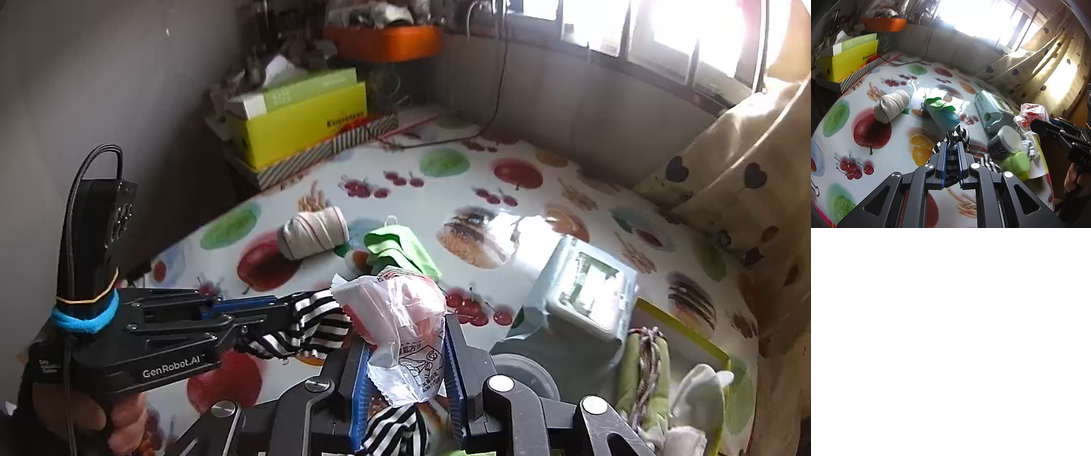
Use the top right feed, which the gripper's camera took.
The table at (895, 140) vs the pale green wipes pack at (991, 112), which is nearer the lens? table
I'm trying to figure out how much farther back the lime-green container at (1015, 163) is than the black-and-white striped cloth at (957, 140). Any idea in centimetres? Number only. 4.4
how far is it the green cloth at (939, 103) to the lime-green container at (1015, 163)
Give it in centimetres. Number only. 20.1
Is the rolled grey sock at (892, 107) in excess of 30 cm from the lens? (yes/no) no
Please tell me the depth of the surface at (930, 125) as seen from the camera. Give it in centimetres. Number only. 23.3
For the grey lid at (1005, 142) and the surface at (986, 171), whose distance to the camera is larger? grey lid at (1005, 142)
